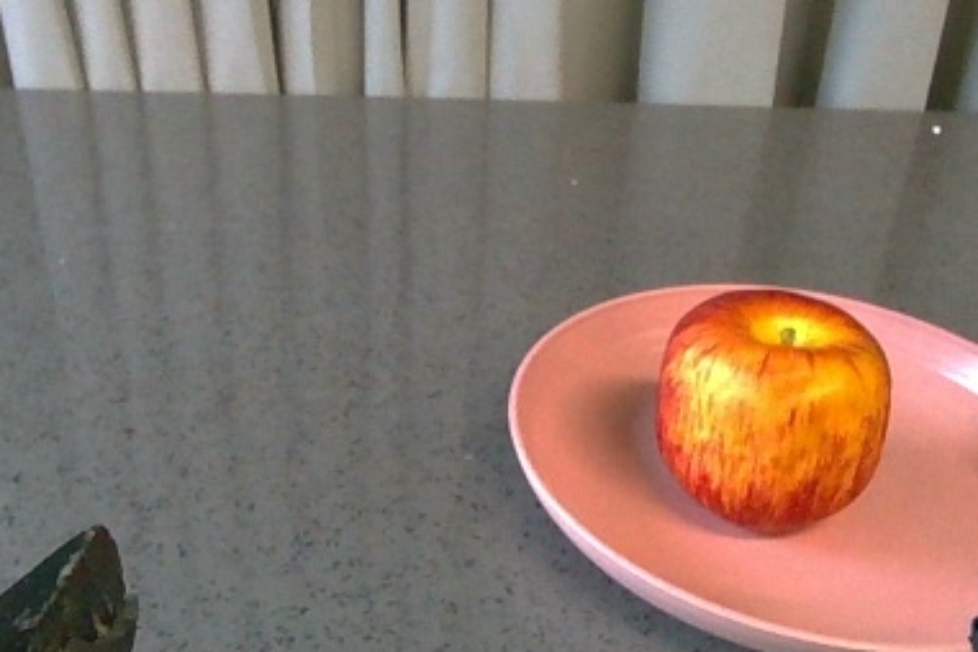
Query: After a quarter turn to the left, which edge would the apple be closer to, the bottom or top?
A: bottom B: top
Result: B
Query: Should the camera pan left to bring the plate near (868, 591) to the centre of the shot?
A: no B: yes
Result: A
